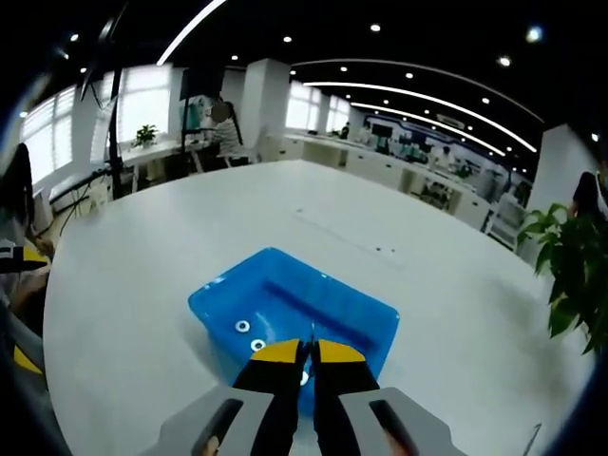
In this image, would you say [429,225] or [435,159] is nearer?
[429,225]

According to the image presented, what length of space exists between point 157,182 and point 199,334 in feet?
9.09

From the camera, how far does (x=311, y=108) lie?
4.80m

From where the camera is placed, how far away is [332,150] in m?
3.48

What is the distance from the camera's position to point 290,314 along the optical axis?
0.22m

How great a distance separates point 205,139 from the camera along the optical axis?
186.6cm

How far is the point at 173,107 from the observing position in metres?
2.87

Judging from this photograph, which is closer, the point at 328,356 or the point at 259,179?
the point at 328,356

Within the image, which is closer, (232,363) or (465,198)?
(232,363)

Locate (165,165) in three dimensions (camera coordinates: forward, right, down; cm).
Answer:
(202.3, -183.7, -102.4)

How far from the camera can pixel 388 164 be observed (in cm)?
222.8

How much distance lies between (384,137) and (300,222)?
18.018 feet

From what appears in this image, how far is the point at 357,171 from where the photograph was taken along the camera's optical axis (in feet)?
8.24

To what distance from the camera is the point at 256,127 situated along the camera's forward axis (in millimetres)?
3562

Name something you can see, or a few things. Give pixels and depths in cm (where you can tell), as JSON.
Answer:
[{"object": "thin dark tweezers", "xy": [313, 332]}, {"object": "blue container", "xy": [375, 318], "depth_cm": 18.7}]

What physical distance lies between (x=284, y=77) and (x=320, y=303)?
188.95 inches

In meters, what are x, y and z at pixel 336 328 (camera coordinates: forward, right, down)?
(0.209, 0.034, 0.094)

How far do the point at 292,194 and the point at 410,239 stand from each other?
341mm
